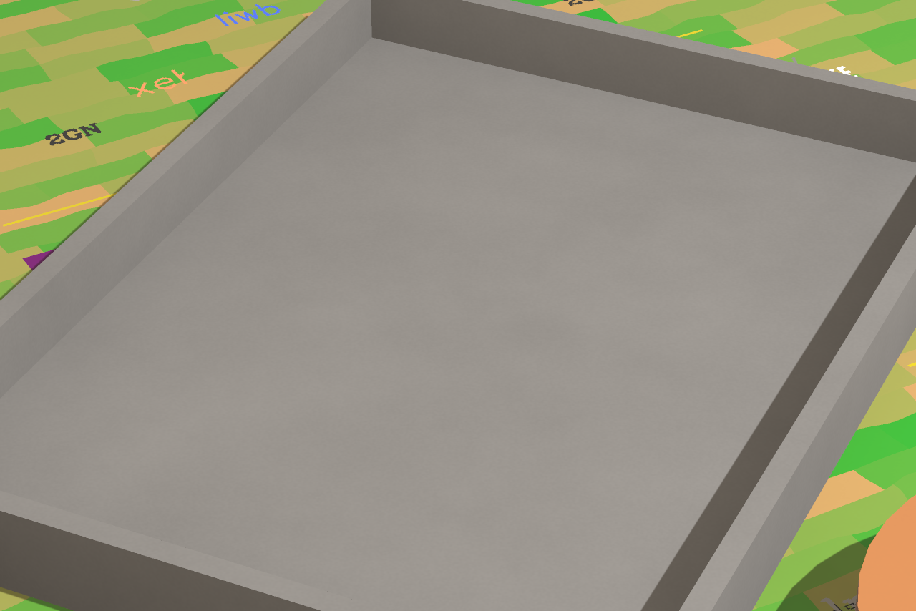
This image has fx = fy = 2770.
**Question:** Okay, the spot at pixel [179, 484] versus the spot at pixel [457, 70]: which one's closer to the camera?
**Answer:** spot at pixel [179, 484]

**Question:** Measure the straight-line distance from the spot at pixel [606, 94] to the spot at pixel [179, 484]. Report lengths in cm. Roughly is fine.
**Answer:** 20

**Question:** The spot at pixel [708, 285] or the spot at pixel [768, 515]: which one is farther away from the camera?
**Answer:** spot at pixel [708, 285]

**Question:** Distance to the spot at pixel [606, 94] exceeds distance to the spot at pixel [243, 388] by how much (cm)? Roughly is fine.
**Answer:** 11

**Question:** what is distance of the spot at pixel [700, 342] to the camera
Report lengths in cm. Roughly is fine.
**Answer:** 65

